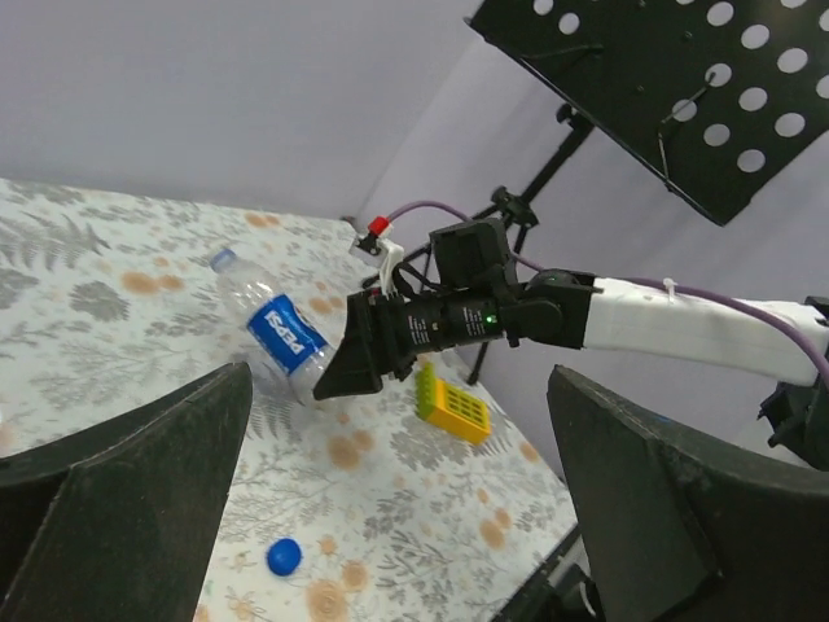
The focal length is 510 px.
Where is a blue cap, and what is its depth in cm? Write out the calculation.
Pixel: (283, 553)
Opposite edges: (284, 538), (284, 575)
Size in the image = 575 - 538 = 37 px
Physical size ≈ 3.1 cm
Depth = focal length × physical size / size in the image = 510 × 3.1 / 37 = 42.7 cm
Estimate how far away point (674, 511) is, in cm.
7.9
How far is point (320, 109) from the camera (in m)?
0.84
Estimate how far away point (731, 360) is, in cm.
42.1
